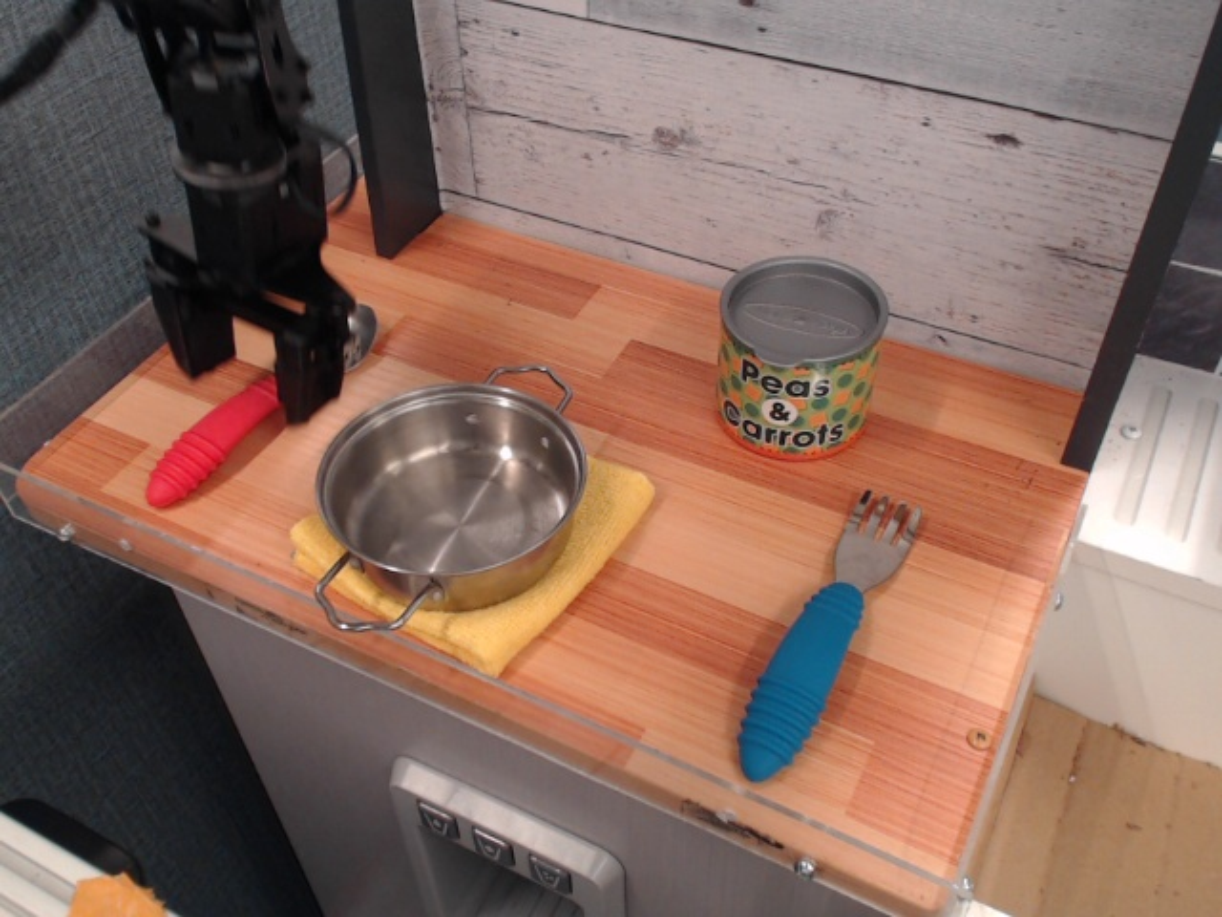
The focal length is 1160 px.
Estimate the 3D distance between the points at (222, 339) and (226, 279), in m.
0.066
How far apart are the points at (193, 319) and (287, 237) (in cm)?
6.5
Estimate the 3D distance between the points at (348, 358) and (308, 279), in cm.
3.4
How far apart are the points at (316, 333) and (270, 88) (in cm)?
9.3
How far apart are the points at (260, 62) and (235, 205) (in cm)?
5.6
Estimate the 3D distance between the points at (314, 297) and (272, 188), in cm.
4.2
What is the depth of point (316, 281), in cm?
44.9
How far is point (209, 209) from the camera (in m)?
0.430
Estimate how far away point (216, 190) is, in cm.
41.2
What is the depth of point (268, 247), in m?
0.443
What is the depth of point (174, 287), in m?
0.467
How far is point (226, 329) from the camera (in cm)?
50.5
